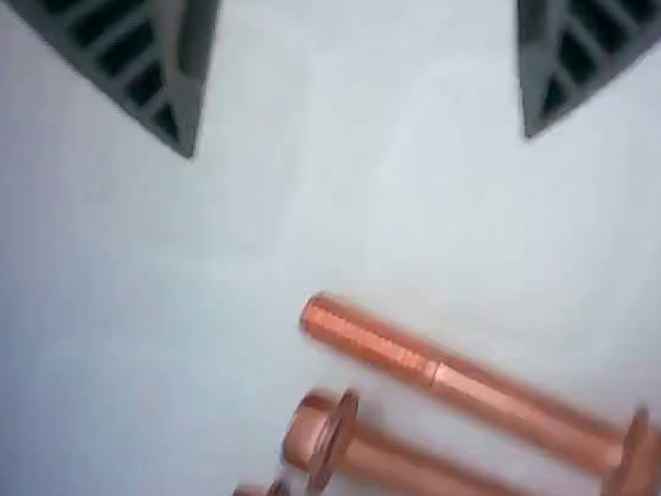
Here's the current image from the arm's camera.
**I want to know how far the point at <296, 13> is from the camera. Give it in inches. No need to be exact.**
7 inches

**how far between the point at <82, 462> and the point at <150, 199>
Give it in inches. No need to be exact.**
4 inches

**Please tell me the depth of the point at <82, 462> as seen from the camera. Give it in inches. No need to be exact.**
8 inches

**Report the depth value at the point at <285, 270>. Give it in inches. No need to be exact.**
8 inches

